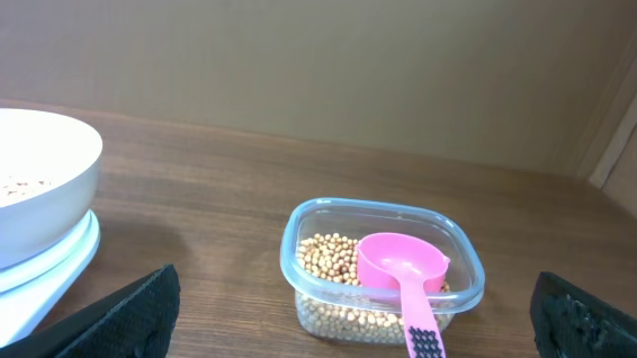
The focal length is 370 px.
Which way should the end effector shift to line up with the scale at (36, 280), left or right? left
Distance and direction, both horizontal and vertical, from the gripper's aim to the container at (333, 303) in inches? left: 0.6, then down: 4.8
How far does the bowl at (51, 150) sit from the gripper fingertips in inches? 14.5
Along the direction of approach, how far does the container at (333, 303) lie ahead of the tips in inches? 4.4
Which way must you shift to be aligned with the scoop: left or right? right
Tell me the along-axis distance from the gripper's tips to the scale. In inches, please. 5.0
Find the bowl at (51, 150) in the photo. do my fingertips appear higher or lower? lower
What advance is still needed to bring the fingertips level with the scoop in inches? 7.3
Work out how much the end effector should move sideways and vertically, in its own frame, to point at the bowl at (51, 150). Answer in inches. left: 11.1, then down: 2.5
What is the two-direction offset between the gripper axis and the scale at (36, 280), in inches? left: 9.2, then down: 4.8
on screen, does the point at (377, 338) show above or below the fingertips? below
